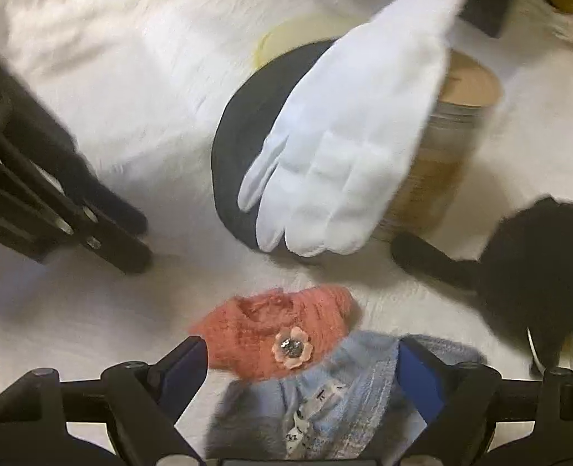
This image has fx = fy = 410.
the pink sweater at 277,327 camera distance: 17.5 cm
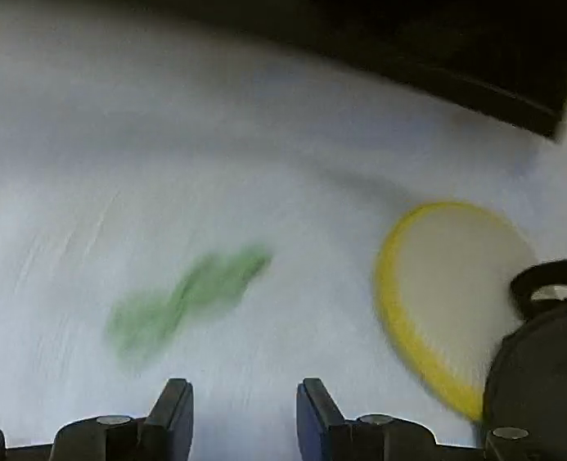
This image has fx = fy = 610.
the yellow-rimmed disc at 452,277 camera distance: 24.2 cm
